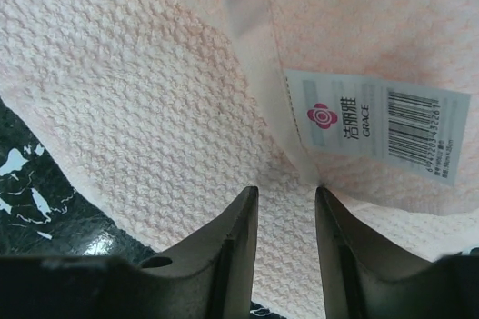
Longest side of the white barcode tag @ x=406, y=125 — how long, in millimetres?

72 mm

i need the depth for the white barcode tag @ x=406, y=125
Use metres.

0.148 m

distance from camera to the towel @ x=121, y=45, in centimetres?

12.9 cm

